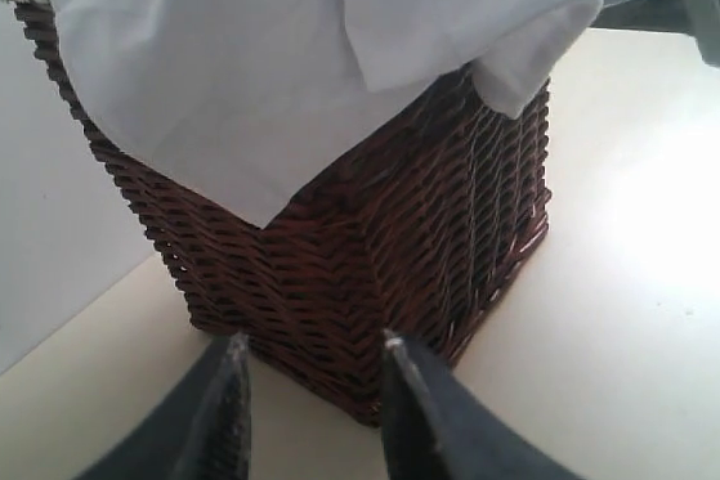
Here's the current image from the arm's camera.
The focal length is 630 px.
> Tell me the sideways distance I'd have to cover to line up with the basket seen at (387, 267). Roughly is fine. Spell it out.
Four centimetres right
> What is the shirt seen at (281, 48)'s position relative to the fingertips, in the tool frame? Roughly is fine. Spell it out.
One centimetre left, five centimetres up and fourteen centimetres forward
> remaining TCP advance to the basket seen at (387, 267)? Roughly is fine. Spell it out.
Twenty-three centimetres
